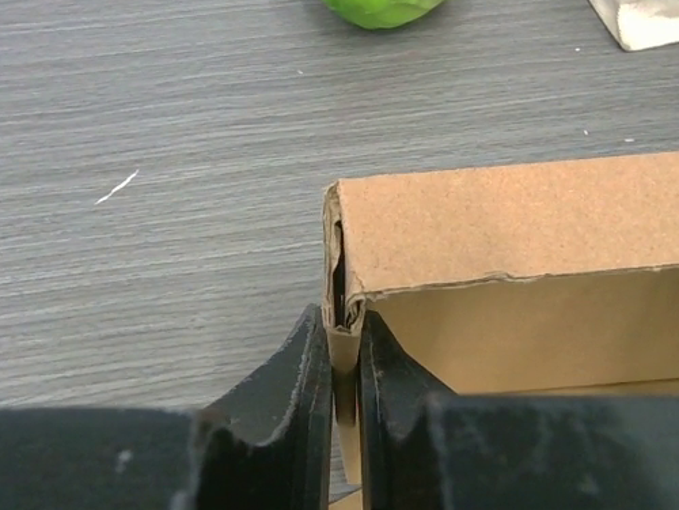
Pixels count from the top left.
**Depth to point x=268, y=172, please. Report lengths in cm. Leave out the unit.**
26.3

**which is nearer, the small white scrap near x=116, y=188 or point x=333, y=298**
point x=333, y=298

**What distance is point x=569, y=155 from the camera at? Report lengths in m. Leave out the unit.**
0.260

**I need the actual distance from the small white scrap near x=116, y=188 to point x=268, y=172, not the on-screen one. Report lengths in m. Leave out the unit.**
0.074

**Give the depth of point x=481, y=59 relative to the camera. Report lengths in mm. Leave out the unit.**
289

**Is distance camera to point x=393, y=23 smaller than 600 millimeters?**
yes

